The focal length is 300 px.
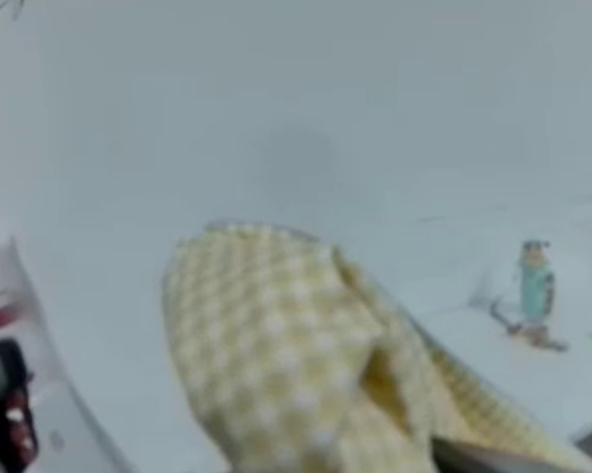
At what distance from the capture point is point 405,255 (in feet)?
2.836

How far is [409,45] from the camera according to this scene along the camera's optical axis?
82.8cm

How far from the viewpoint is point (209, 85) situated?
0.866m

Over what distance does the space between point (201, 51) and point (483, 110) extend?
0.857m

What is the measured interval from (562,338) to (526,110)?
0.774 meters

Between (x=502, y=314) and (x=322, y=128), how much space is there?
29.76 inches

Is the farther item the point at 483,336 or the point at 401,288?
the point at 401,288

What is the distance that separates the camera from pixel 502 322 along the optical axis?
683mm

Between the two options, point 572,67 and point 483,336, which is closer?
point 483,336

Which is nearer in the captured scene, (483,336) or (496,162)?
(483,336)

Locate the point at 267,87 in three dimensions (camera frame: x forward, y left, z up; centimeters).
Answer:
(85.7, 9.3, 40.9)

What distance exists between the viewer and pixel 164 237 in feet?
2.941

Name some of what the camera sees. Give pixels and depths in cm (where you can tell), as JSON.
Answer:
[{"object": "cloth", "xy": [336, 411]}, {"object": "small bottle", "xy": [536, 279], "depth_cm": 65.1}]

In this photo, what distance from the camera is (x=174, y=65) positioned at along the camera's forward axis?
2.848 feet

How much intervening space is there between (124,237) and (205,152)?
0.333 metres

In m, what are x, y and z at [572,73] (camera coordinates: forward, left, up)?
(0.788, -0.957, 0.687)

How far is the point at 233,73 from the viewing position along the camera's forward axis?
861 mm

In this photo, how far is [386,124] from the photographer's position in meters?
0.846
